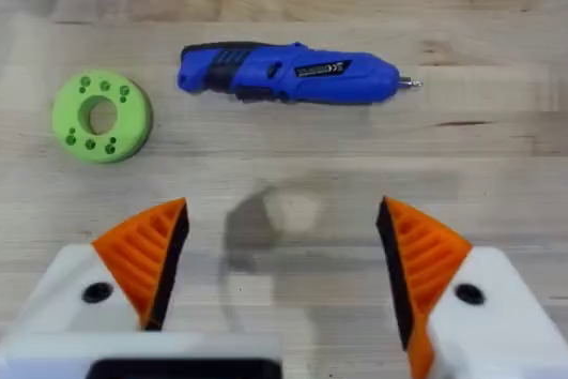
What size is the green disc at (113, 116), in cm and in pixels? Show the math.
Actual size ≈ 9.2 cm
Edge pixels: (52, 116), (150, 116)
Apparent size = 150 - 52 = 98 px
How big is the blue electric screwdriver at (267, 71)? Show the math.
Actual size ≈ 20.1 cm
Edge pixels: (180, 69), (399, 75)
Apparent size = √((399 - 180)² + (75 - 69)²) = 219 px
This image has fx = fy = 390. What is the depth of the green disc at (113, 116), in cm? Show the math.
Depth = focal length · actual size / apparent size = 390 · 9.2 / 98 = 36.6 cm
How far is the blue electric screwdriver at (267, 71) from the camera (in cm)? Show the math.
Depth = focal length · actual size / apparent size = 390 · 20.1 / 219 = 35.8 cm
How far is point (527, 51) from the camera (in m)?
0.393
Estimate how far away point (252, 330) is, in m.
0.385
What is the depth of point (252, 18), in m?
0.396
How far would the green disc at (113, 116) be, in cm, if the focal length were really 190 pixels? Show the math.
Depth = focal length · actual size / apparent size = 190 · 9.2 / 98 = 17.8 cm
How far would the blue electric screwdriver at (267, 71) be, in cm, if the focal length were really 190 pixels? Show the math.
Depth = focal length · actual size / apparent size = 190 · 20.1 / 219 = 17.4 cm
